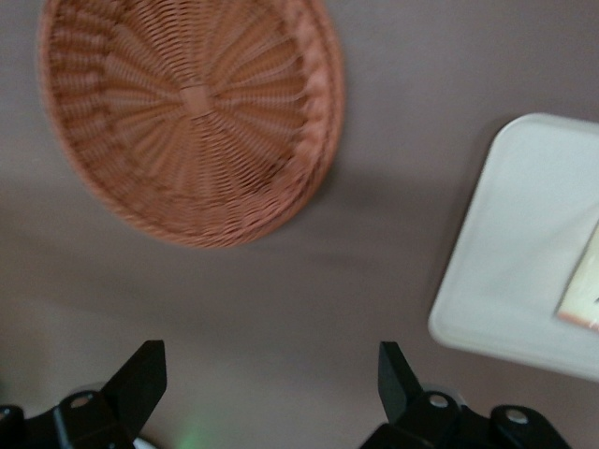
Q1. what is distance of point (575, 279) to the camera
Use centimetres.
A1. approximately 39.3 cm

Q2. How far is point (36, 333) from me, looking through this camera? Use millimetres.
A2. approximately 530 mm

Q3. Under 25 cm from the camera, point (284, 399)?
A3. no

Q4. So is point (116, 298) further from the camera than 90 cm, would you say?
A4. no

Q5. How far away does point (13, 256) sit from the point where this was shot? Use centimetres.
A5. approximately 48.9 cm

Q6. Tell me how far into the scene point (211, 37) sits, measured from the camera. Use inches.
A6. approximately 13.8 in

